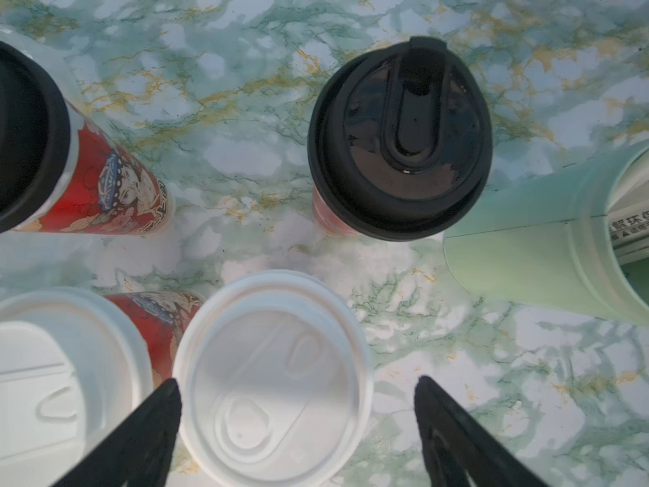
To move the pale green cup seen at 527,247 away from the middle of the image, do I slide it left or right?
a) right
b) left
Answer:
a)
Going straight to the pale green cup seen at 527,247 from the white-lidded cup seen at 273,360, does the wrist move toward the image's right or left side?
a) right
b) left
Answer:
a)
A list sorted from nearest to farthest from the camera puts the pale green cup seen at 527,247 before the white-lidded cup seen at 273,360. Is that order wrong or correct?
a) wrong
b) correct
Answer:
a)
